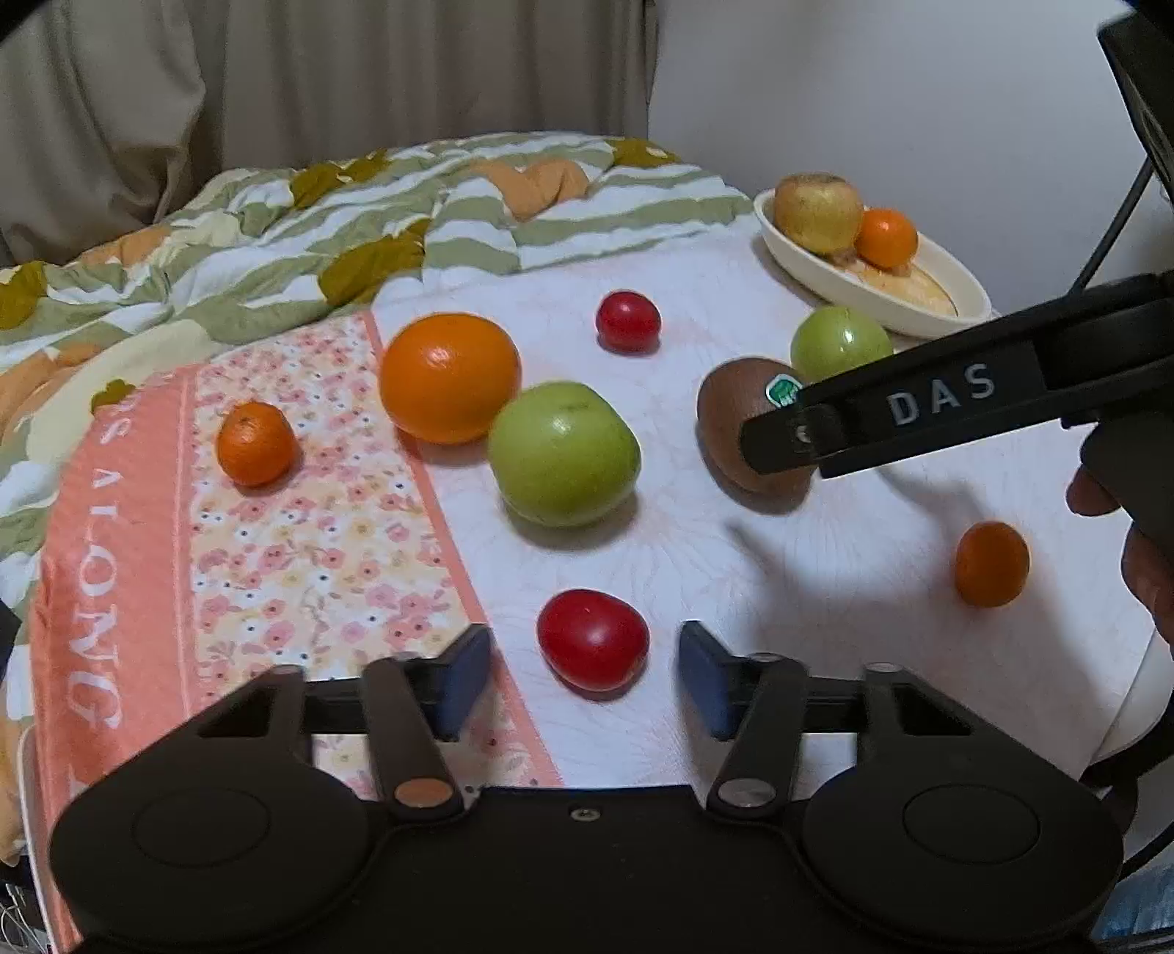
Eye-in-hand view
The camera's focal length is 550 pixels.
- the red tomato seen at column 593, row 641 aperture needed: 1.4 inches
